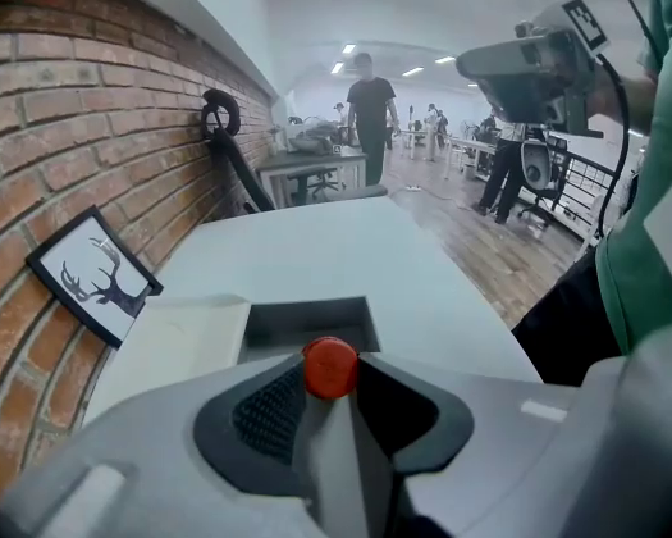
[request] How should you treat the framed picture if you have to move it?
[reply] Hold it gently by its frame.
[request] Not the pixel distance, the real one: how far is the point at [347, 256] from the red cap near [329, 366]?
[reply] They're about 256 mm apart.
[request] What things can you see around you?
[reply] I can see a white table with an open box, a small round red object, a framed deer picture, a brick wall, and several people in a large room.
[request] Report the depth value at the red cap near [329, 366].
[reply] 99 mm, roughly.
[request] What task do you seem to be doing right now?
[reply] Moving a small item into or out of a box.
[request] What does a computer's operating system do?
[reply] Manages its hardware and runs programs.
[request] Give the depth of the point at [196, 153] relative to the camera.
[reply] 513 mm from the camera.
